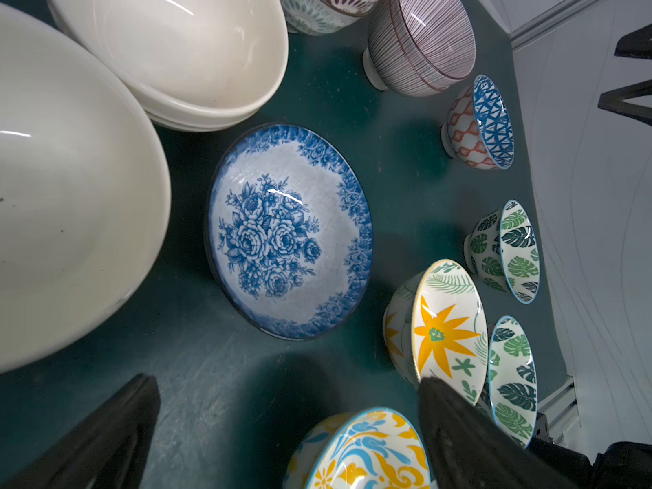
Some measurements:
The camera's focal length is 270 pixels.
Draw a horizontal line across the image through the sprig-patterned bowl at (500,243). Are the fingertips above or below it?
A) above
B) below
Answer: B) below
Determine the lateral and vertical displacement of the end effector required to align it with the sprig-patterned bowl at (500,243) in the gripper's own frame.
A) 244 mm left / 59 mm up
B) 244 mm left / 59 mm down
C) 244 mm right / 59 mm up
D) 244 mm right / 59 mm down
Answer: D) 244 mm right / 59 mm down
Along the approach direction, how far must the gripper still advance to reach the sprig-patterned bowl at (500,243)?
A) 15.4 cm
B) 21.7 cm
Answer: B) 21.7 cm
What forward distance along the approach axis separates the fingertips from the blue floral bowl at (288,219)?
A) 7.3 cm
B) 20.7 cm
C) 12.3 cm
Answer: C) 12.3 cm
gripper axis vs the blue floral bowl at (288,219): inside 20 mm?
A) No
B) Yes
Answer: B) Yes
